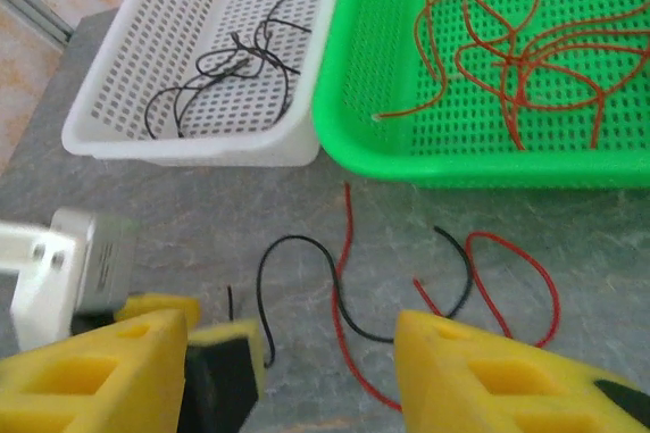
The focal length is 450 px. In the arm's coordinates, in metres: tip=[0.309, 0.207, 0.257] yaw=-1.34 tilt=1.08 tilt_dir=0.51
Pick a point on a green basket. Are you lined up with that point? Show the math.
Green basket: at (453, 144)
Spot straight below the gripper: (467, 403)
Error right in the picture ≈ 0.027 m, after correcting for the viewing angle (in raw pixels, the point is left of the landing spot)
Error up in the picture ≈ 0.180 m
Picture right, in the arm's axes = (cos(yaw), sin(yaw)) = (cos(-1.34), sin(-1.34)) = (0.229, -0.973)
Picture up, in the arm's axes = (-sin(yaw), cos(yaw)) = (0.973, 0.229)
Move = error right × picture right + error up × picture up = 0.027 × (0.229, -0.973) + 0.180 × (0.973, 0.229) = (0.181, 0.015) m
Target = tip + move = (0.309, 0.207) + (0.181, 0.015) = (0.490, 0.222) m
Distance to move = √(0.181² + 0.015²) = 0.182 m
Lined up (within 0.02 m)? 0.182 ≥ 0.02, so no
